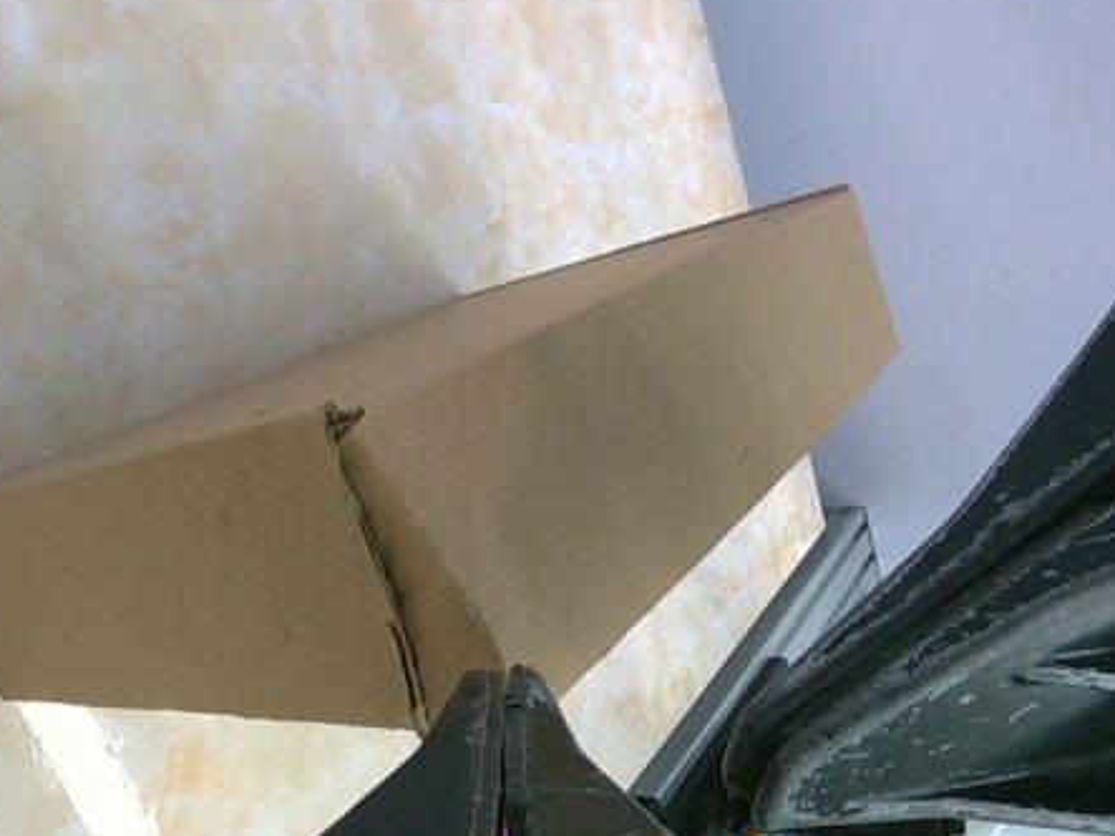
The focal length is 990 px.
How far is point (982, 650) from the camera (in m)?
0.114
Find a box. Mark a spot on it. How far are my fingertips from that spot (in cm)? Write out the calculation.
Where the fingertips would meet: pixel (504, 695), depth ~ 14.9 cm
Box: pixel (476, 484), depth ~ 16.7 cm
Forward = object depth - fingertip depth = 16.7 - 14.9 = 1.8 cm
Right of the fingertips ~ -0.5 cm
Down from the fingertips ~ -3.3 cm
Total distance = sqrt(forward**2 + right**2 + down**2) = sqrt(1.8**2 + (-0.5)**2 + (-3.3)**2) = 3.8 cm
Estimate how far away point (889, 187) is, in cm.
69.2
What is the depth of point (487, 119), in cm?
47.2
